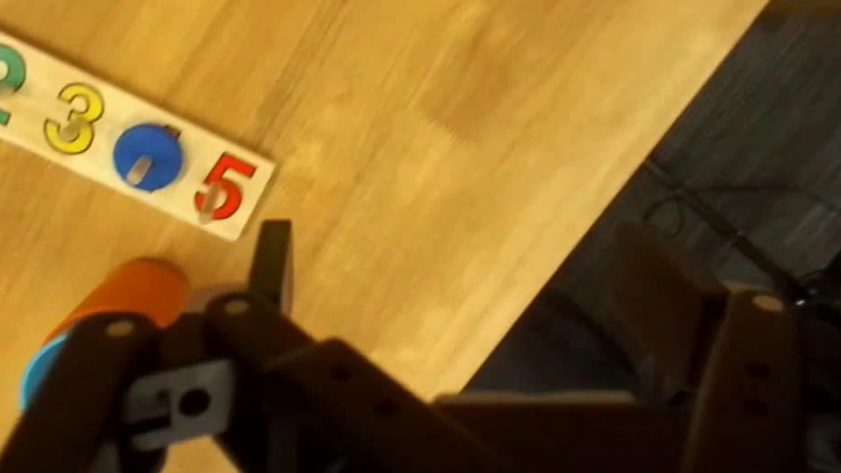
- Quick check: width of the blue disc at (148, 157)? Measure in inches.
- 1.5in
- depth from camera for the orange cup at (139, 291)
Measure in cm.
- 35.6cm
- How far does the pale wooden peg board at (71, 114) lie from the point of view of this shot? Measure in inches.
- 14.4in
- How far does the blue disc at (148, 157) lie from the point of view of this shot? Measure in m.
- 0.366m
